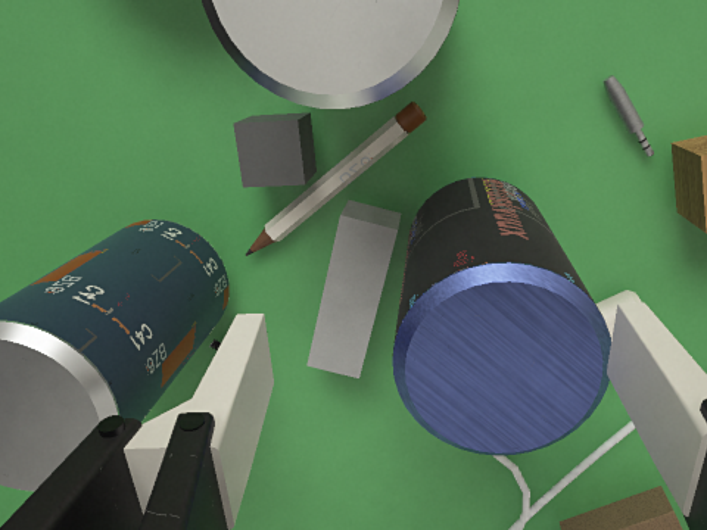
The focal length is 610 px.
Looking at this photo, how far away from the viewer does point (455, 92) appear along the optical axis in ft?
0.877

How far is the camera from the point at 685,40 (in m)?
0.247

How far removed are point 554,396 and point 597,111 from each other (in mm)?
145

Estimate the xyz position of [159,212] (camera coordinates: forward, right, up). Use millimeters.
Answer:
(306, -95, 26)

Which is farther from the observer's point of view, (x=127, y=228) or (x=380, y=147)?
(x=127, y=228)

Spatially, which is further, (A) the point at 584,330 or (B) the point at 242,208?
(B) the point at 242,208

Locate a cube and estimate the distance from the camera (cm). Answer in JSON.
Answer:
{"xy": [276, 149], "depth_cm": 25.9}

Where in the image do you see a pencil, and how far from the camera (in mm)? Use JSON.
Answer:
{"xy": [340, 175], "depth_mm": 277}

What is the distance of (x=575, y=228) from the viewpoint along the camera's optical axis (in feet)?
0.923

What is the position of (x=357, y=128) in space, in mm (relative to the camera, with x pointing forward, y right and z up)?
(279, 2, 63)

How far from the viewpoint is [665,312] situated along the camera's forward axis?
29.0 centimetres

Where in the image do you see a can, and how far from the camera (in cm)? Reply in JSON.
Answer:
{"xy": [495, 324], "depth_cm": 17.2}

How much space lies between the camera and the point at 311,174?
0.277 metres

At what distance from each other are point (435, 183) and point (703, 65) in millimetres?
125

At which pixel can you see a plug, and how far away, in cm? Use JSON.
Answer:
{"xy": [626, 112], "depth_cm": 25.4}

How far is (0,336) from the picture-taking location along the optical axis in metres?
0.195

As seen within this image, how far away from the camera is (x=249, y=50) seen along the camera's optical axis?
0.154m

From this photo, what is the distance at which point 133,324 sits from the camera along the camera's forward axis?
225 mm

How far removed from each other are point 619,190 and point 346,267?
0.131m

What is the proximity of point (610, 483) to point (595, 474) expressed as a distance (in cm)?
1.0

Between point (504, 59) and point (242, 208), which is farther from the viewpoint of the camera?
point (242, 208)

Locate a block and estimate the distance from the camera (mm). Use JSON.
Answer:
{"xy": [352, 287], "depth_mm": 277}
